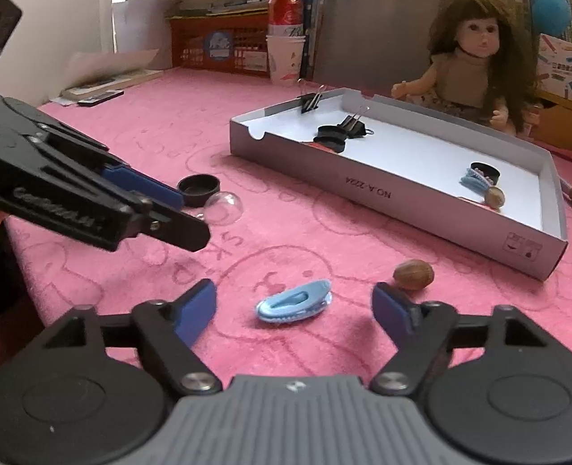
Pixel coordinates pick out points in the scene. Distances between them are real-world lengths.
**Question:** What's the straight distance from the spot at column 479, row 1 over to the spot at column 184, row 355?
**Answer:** ~19.7 in

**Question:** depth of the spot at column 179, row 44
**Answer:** ~30.5 in

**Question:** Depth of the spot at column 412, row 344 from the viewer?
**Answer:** ~2.8 in

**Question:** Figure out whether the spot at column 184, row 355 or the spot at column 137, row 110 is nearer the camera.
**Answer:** the spot at column 184, row 355

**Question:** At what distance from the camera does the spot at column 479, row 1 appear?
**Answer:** ~12.3 in

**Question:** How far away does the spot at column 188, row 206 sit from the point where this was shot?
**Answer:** ~9.5 in

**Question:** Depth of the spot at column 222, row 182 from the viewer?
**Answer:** ~10.8 in

